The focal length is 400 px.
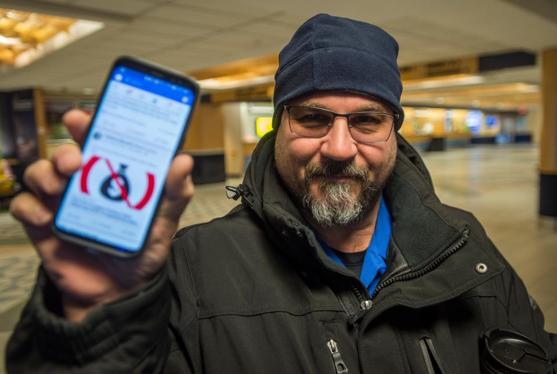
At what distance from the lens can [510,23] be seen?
16.8ft

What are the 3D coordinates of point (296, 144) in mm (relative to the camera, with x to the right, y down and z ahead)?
(53, -122, 1163)

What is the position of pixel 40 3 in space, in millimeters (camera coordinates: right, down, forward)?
(-2500, -1922, 4211)

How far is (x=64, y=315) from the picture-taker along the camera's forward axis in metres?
0.68

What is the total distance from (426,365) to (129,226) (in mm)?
777

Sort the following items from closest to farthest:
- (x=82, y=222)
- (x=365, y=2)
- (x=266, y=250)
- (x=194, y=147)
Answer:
(x=82, y=222), (x=266, y=250), (x=365, y=2), (x=194, y=147)

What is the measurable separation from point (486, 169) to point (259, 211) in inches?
600

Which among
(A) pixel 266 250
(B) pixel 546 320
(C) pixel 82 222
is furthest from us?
(B) pixel 546 320

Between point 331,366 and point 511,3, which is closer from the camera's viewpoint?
point 331,366

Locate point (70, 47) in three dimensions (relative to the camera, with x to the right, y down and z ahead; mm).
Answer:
(-3253, -2182, 6273)

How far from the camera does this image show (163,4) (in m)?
4.29

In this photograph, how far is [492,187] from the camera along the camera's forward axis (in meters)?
10.1

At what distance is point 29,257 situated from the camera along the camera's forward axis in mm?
5520

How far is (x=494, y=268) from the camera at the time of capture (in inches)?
40.8

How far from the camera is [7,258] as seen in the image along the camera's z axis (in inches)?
217

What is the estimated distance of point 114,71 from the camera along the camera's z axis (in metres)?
0.71

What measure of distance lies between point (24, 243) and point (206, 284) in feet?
21.7

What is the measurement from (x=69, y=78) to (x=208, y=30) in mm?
5760

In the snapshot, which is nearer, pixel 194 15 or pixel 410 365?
pixel 410 365

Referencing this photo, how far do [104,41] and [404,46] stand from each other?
485cm

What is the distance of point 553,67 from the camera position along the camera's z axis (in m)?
6.48

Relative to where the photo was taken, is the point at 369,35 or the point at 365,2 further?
the point at 365,2

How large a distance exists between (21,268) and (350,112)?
5.37m
